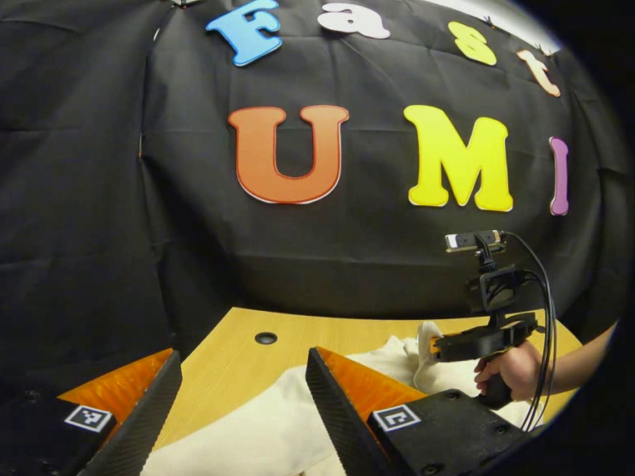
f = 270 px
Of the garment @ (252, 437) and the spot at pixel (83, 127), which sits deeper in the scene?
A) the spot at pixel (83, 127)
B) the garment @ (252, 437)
A) the spot at pixel (83, 127)
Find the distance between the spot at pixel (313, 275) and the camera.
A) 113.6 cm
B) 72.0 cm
B) 72.0 cm
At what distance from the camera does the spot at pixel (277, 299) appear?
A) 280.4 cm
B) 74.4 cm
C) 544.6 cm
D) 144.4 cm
B) 74.4 cm
